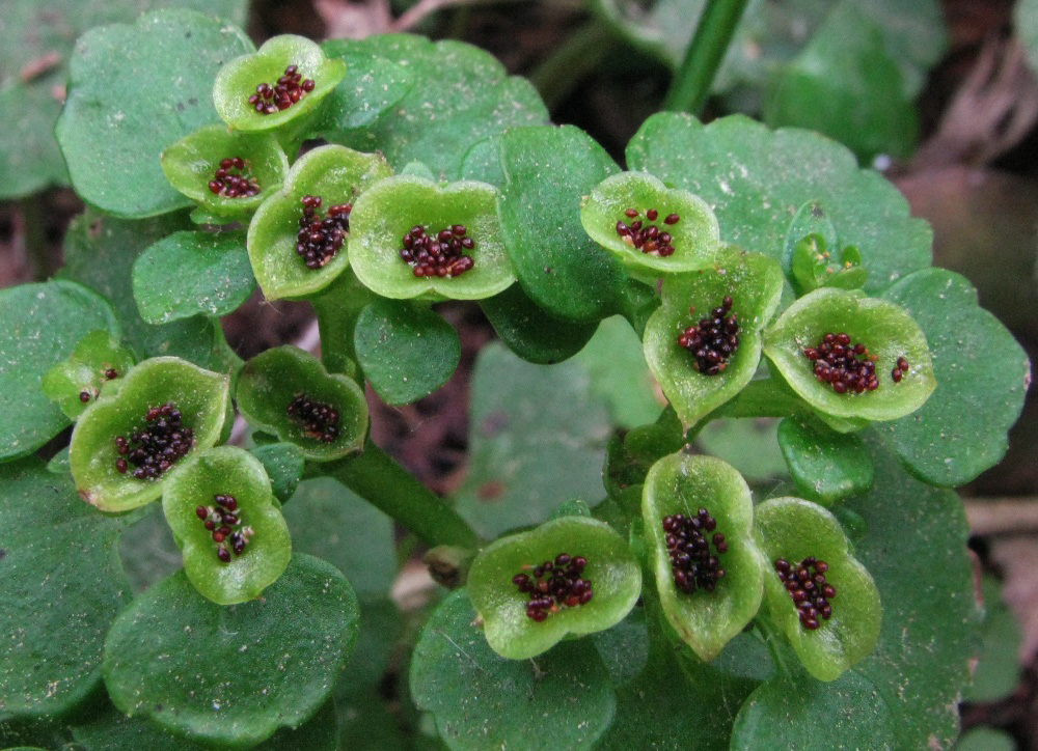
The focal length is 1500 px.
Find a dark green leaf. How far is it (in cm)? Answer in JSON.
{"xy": [783, 187], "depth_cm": 5.2}
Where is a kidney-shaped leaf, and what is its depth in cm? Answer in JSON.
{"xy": [140, 104], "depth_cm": 5.0}
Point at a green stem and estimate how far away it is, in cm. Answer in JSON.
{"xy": [402, 498], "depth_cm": 5.0}
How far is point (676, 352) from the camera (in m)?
0.04
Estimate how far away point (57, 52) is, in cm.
6.6
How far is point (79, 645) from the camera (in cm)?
4.6
